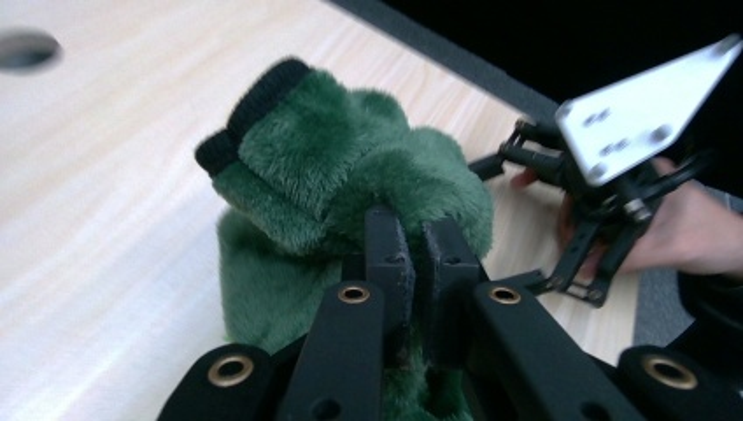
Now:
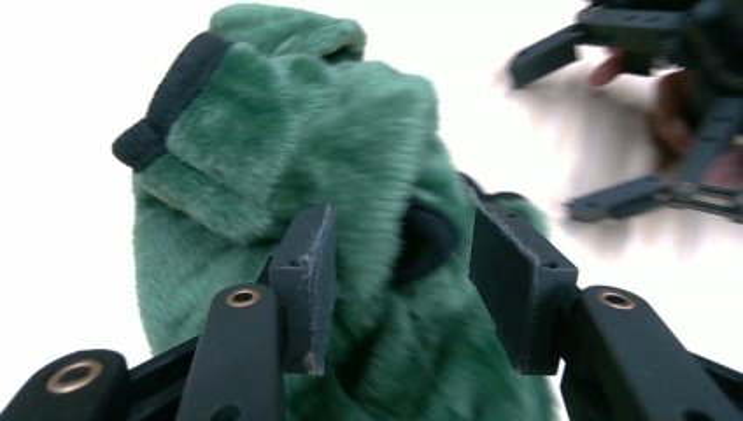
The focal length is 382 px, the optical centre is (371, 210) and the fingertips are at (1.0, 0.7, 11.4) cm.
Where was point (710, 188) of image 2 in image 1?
[576, 282]
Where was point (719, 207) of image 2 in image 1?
[579, 296]
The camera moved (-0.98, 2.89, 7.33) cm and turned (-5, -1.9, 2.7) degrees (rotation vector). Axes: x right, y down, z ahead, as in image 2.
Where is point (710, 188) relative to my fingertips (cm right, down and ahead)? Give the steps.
Same point in image 1: (576, 282)
Lens distortion: small
Corrected for the turn = (576, 282) rotated by (5, 1.9, -2.7) degrees = (593, 239)
Shift in x = 593 − 710 = -117 px
Pixels from centre = 593 − 371 = 222 px
Depth = (focal length × move right − pixels from centre × move ahead) ÷ shift = (382 × (-0.98) − 222 × 7.33) ÷ (-117) = (-374.36 − 1627.26) ÷ (-117) = -2001.62 ÷ (-117) = 17.1 cm
Right of the camera ≈ 15.4 cm
Down from the camera ≈ -1.0 cm
Offset = (right, down, depth) − fingertips = (15.4, -1.0, 17.1) − (1.0, 0.7, 11.4) = (14.4, -1.7, 5.7) cm
Is that point where the fingertips would close? no
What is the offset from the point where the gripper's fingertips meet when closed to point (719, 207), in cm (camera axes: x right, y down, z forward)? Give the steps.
Same point in image 1: (579, 296)
Lens distortion: small
Corrected for the turn = (579, 296) rotated by (5, 1.9, -2.7) degrees = (596, 253)
Shift in x = 596 − 719 = -123 px
Pixels from centre = 596 − 371 = 225 px
Depth = (focal length × move right − pixels from centre × move ahead) ÷ shift = (382 × (-0.98) − 225 × 7.33) ÷ (-123) = (-374.36 − 1649.25) ÷ (-123) = -2023.61 ÷ (-123) = 16.5 cm
Right of the camera ≈ 15.2 cm
Down from the camera ≈ -0.1 cm
Offset = (right, down, depth) − fingertips = (15.2, -0.1, 16.5) − (1.0, 0.7, 11.4) = (14.2, -0.8, 5.1) cm
Is that point where the fingertips would close? no
